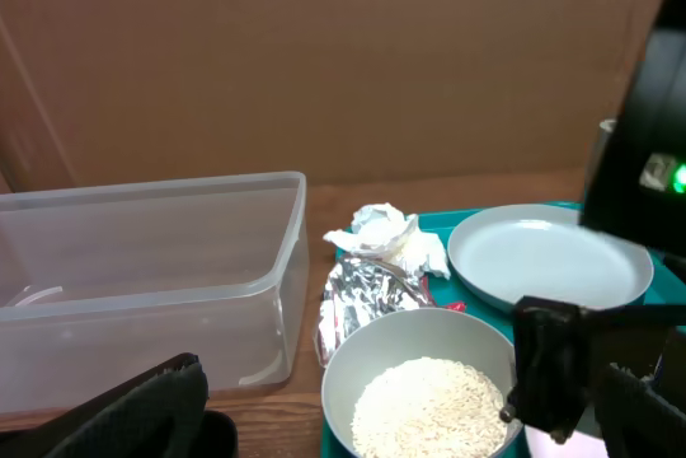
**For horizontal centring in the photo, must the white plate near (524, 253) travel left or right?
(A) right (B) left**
(B) left

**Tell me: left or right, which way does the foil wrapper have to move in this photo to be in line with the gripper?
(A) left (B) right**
(B) right

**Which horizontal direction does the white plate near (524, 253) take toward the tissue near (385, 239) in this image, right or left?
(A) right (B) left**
(B) left

